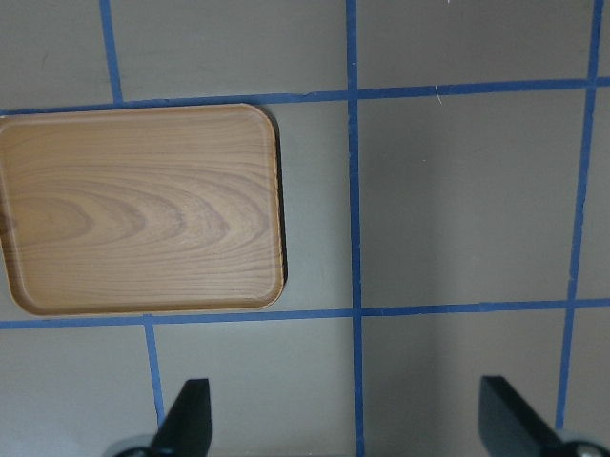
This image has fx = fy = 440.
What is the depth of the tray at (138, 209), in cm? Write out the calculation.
True size: about 22.3 cm
Edge pixels: (136, 110), (144, 310)
Size in pixels = sqrt((144 - 136)^2 + (310 - 110)^2) = 200 px
Depth = focal length * true size / size in pixels = 440 * 22.3 / 200 = 49.1 cm
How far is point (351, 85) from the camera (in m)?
0.447
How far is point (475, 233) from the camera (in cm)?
48.0
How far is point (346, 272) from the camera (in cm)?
49.2
